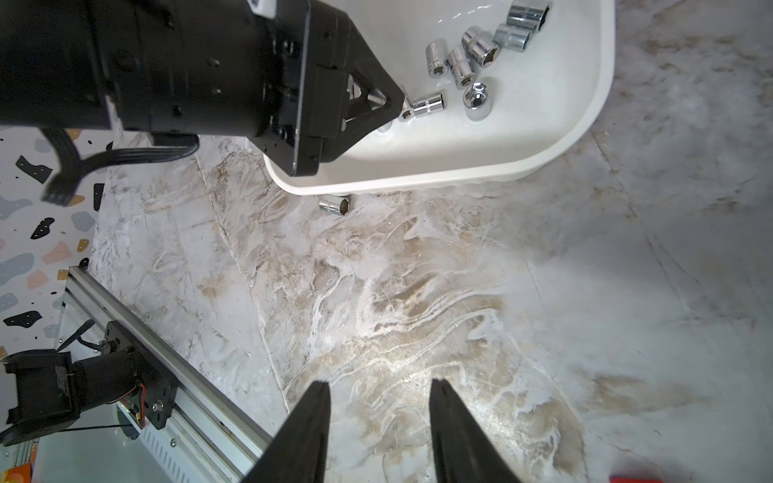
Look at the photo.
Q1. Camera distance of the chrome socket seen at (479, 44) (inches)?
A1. 8.4 in

